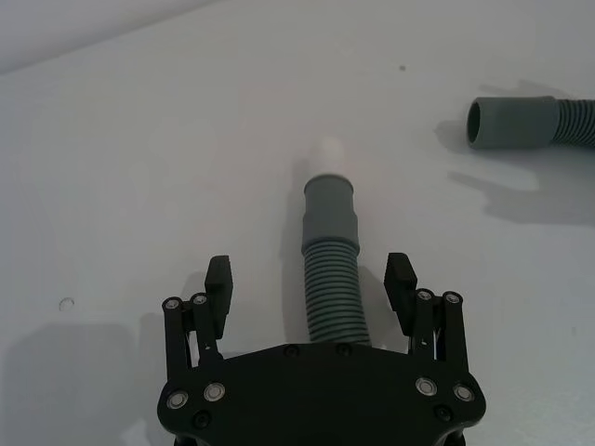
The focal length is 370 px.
Q: Can you tell how far the shorter hose at <334, 289> is from the camera, in cm? Answer in JSON.
A: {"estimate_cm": 15}
Q: Can you tell how far point <407, 308> is from the camera, in cm? Answer in JSON.
A: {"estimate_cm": 14}
Q: Can you tell how far point <248, 364> is from the camera, in cm? Answer in JSON.
A: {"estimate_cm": 10}
